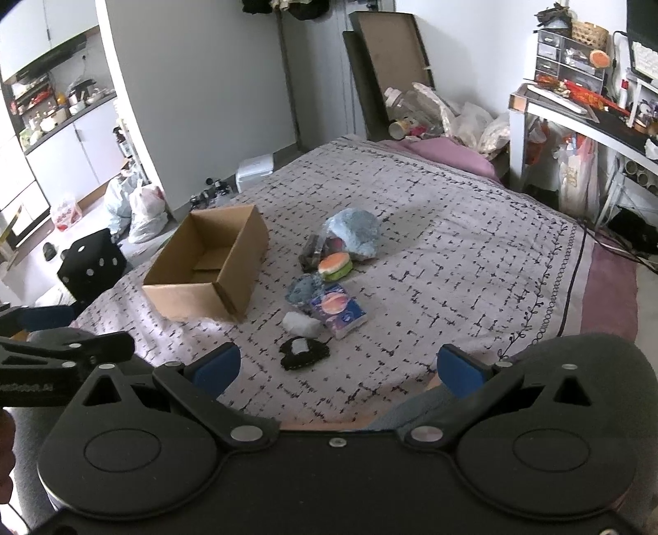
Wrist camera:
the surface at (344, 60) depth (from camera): 125.0 cm
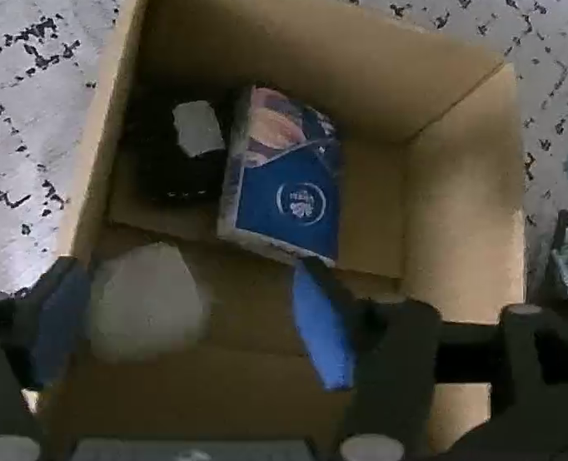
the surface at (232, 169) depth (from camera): 25.5 cm
